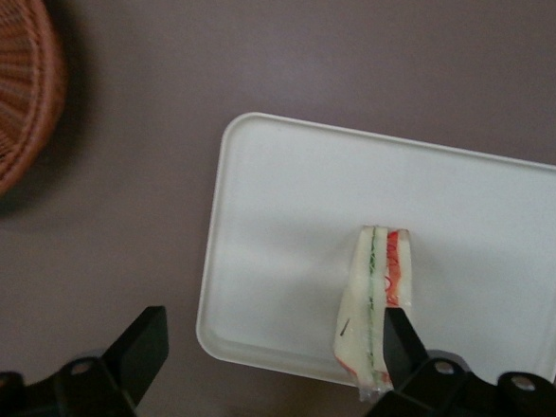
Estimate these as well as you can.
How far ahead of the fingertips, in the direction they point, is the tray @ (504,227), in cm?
20.2 cm
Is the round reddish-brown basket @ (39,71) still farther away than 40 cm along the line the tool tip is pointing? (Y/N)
N
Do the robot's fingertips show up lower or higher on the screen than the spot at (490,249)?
lower
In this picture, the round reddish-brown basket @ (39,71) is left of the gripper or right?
left
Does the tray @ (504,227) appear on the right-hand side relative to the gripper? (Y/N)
Y
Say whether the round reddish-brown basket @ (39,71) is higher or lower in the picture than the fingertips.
higher
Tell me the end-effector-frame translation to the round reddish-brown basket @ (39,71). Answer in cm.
21.6 cm to the left, 13.1 cm up, 17.5 cm forward
